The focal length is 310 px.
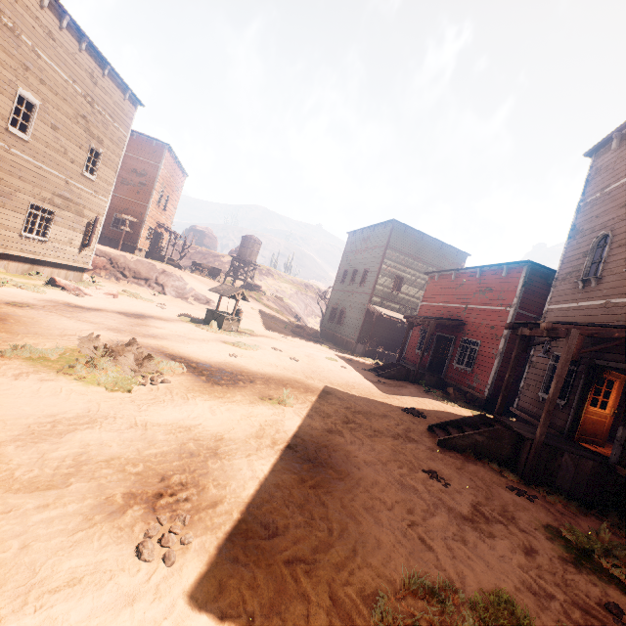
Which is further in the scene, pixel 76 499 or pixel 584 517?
pixel 584 517

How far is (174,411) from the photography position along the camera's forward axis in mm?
5535

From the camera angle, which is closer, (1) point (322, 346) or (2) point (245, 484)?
(2) point (245, 484)

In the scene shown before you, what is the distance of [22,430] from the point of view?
3793mm

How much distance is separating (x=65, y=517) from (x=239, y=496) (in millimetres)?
1700

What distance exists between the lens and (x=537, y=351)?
1155 cm

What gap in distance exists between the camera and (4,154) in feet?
40.4

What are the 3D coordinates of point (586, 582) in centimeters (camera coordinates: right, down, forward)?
(356, 351, 407)

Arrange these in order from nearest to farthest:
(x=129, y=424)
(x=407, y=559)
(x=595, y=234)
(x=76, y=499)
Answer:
1. (x=76, y=499)
2. (x=407, y=559)
3. (x=129, y=424)
4. (x=595, y=234)

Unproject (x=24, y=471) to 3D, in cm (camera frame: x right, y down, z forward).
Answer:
(-294, 162, 319)

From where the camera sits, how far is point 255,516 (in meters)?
3.54

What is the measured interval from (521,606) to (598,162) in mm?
14297

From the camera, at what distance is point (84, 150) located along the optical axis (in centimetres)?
1584

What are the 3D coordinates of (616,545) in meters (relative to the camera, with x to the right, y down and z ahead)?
(5.04, 3.86, 5.20)

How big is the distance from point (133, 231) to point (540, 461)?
3392 centimetres

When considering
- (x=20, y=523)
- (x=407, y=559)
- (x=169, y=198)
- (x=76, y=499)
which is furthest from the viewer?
(x=169, y=198)

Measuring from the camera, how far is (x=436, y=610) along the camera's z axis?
9.80ft

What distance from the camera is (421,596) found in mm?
3117

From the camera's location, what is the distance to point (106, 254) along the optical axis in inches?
973

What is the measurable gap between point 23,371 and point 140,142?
105 feet

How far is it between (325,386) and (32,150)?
15.8m

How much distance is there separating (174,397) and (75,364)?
205cm

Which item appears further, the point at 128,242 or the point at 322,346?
the point at 128,242
